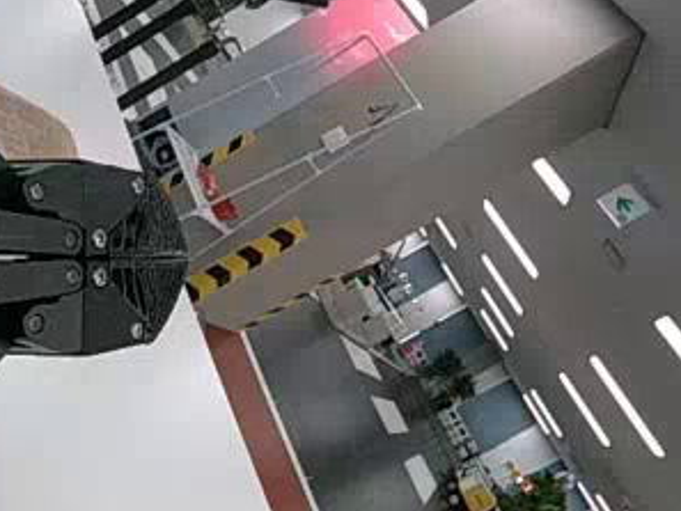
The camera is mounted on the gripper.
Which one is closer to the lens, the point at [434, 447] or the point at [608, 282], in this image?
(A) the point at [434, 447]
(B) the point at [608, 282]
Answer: B
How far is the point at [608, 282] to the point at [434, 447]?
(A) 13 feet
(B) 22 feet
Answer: B
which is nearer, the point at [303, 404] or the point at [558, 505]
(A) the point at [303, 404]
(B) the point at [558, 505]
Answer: A
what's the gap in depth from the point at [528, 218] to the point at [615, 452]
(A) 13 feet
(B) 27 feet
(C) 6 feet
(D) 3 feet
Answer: C
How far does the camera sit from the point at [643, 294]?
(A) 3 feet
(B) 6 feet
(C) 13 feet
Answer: C
